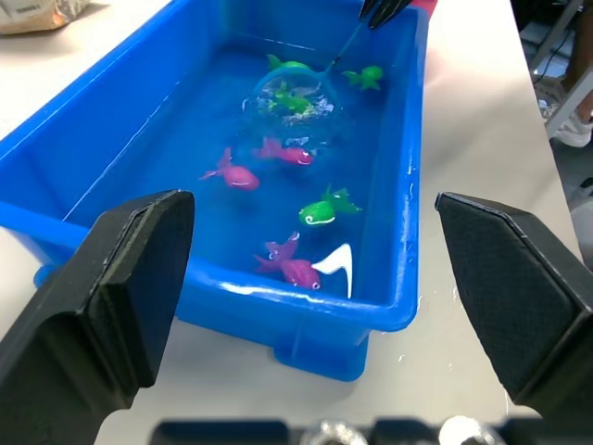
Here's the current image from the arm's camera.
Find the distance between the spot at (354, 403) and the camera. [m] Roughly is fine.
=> 0.17 metres.
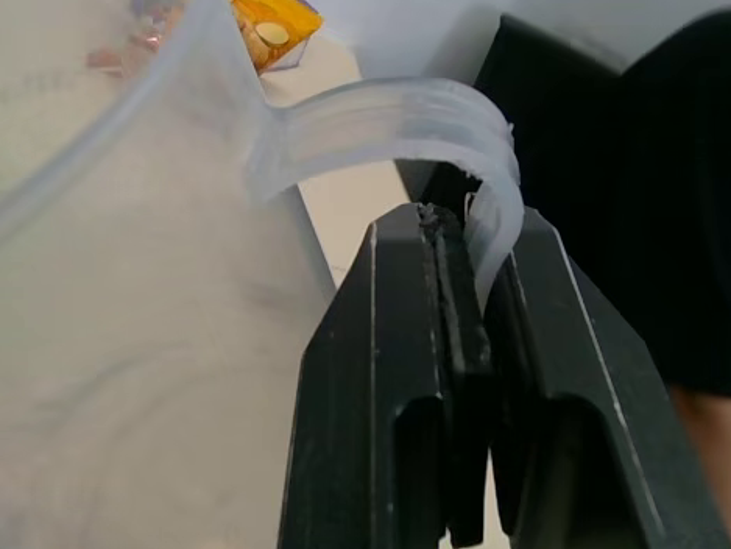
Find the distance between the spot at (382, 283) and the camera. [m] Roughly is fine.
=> 0.07 metres.
